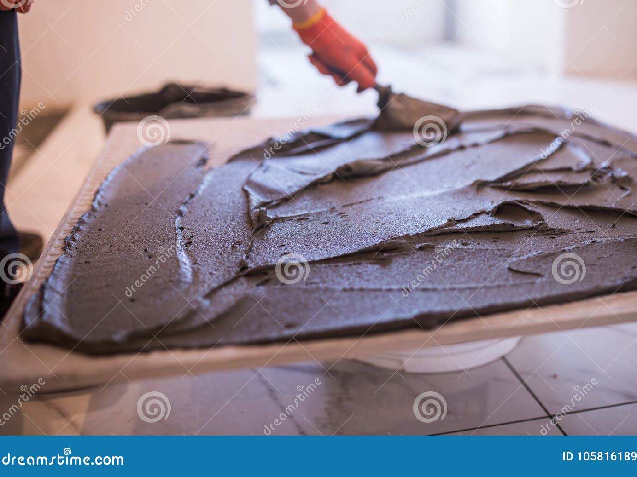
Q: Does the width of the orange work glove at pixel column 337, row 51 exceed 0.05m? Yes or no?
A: Yes.
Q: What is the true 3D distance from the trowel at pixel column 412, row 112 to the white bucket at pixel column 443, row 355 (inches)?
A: Roughly 21.1in.
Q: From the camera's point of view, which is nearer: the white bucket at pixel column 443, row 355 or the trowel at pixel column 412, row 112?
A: The white bucket, by the look of it.
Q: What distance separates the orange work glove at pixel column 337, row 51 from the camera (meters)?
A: Around 1.669m.
